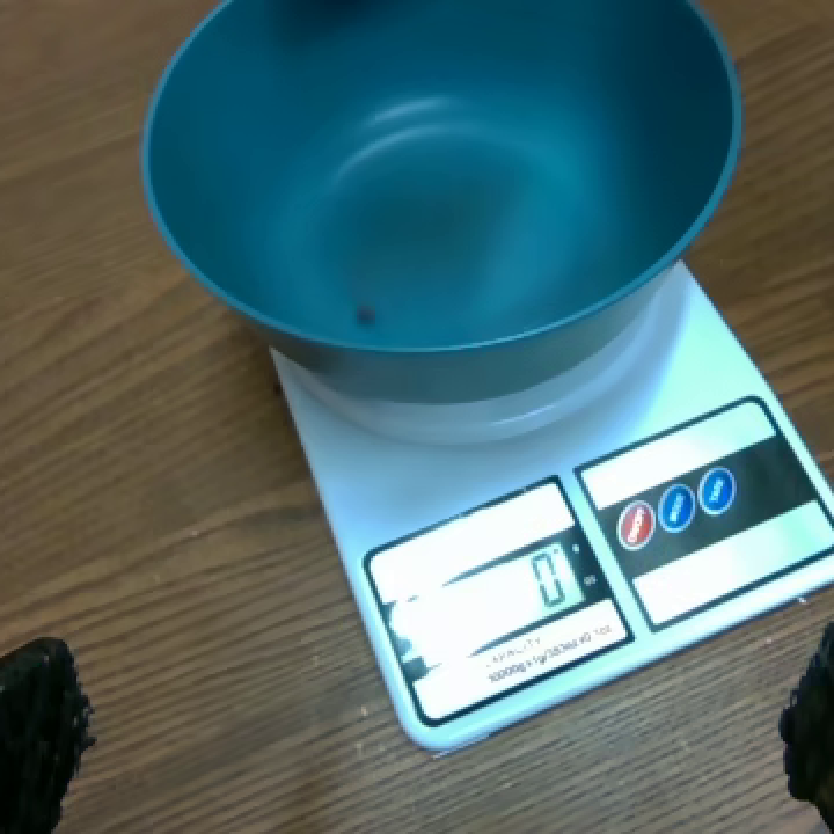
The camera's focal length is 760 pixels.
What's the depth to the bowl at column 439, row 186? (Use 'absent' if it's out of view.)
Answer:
282 millimeters.
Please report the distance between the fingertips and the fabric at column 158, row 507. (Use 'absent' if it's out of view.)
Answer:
absent
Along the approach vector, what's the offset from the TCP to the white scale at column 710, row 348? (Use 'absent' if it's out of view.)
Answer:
171 millimeters.
